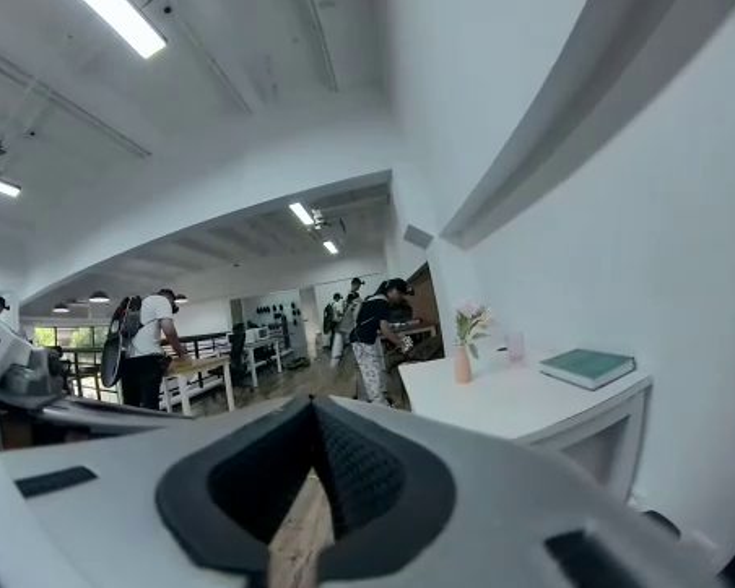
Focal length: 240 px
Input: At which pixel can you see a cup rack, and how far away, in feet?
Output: There isn't a cup rack in this view.
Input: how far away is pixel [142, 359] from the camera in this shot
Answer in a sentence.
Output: I'd estimate 4.9 ft.
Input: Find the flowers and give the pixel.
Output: [470, 322]
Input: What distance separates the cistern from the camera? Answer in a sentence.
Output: I don't see any cistern in this image.
